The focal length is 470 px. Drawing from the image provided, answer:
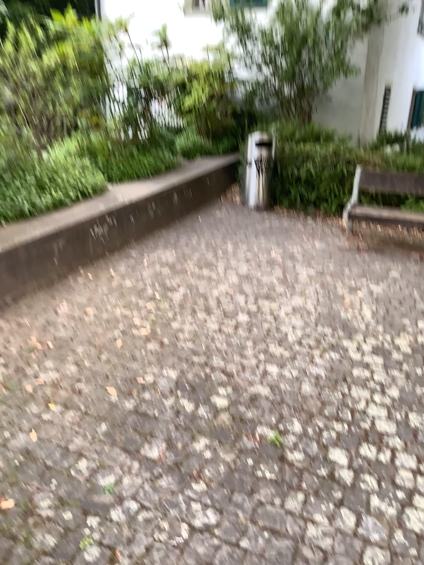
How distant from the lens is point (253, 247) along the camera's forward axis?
4.46m

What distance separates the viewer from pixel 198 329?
9.71ft

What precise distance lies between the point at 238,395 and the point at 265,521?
2.41ft

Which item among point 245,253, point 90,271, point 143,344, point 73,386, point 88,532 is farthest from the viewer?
point 245,253

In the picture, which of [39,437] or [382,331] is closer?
[39,437]

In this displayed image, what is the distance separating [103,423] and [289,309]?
162 cm

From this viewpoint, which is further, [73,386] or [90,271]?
[90,271]

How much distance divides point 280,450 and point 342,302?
167cm

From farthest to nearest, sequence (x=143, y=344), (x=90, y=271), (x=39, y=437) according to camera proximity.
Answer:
(x=90, y=271) → (x=143, y=344) → (x=39, y=437)

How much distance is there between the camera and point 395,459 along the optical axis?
78.2 inches

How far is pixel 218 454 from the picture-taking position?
1.96 meters

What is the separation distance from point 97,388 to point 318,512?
1.18 meters

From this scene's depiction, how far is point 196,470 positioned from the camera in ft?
6.15

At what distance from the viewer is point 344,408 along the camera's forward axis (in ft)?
7.51

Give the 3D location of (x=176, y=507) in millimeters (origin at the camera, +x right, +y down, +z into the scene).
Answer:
(-131, 821, 1701)

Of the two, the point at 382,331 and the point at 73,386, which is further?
the point at 382,331

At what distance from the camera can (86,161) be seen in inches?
180

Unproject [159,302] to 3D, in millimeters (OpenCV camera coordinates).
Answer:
(-378, 151, 3297)

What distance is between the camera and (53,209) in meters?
3.93

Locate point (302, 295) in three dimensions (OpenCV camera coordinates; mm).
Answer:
(667, 111, 3498)

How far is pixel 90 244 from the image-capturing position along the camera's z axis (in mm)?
3996

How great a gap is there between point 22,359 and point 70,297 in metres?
0.80

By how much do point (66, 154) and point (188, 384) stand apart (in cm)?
283
